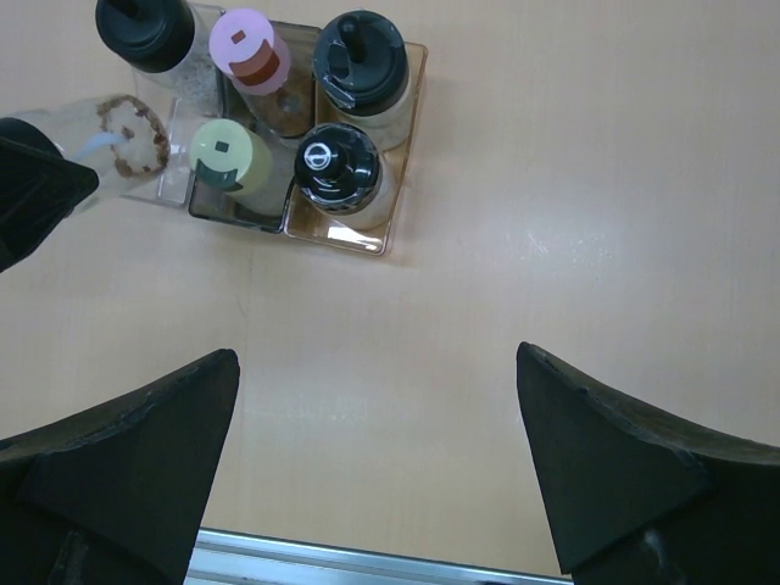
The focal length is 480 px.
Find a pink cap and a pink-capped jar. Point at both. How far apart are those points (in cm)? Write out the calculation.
Pink cap: at (248, 49), depth ≈ 31.9 cm
Pink-capped jar: at (272, 78), depth ≈ 33.6 cm
Offset in the image plane ≈ 1.7 cm
Depth offset = 33.6 - 31.9 = 1.7 cm
Distance = sqrt(offset in the image plane^2 + depth offset^2) = sqrt(1.7^2 + 1.7^2) = 2.4 cm
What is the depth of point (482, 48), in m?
0.407
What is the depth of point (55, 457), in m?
0.071
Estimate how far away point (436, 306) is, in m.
0.415
